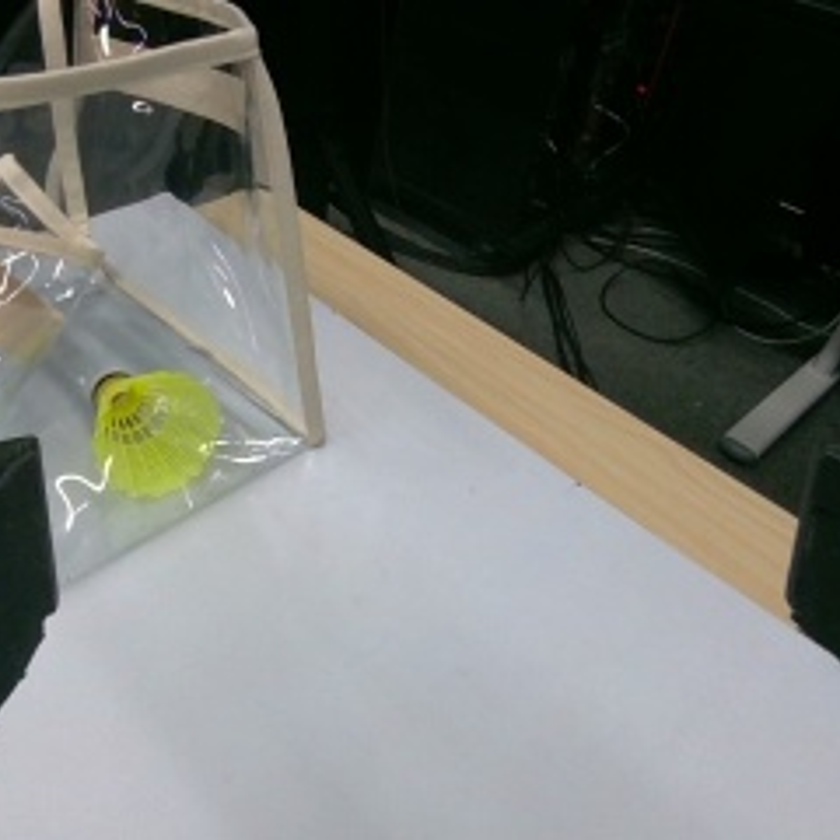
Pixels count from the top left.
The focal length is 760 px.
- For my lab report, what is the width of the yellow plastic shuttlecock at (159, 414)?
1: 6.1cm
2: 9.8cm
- 1
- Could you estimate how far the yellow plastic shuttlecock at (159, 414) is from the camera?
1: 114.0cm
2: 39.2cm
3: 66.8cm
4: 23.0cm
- 2
